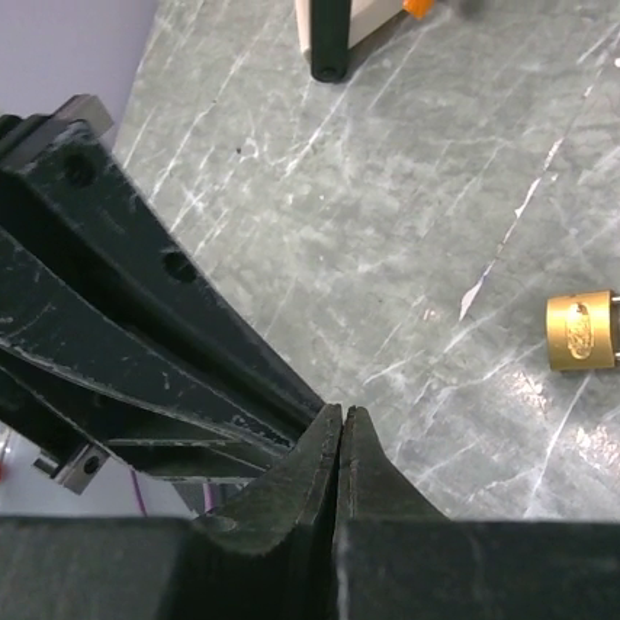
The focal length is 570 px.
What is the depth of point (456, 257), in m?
0.334
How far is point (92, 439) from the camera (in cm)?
16.7
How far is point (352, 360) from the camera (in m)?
0.383
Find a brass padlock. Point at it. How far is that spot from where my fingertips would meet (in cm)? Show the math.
Where the fingertips would meet: at (345, 416), depth ≈ 14.9 cm
Brass padlock: at (580, 320), depth ≈ 27.1 cm
Forward = object depth - fingertip depth = 27.1 - 14.9 = 12.2 cm
Right of the fingertips ≈ 10.7 cm
Down from the fingertips ≈ -3.0 cm
Distance = √(forward² + right² + down²) = √(12.2² + 10.7² + (-3.0)²) = 16.5 cm
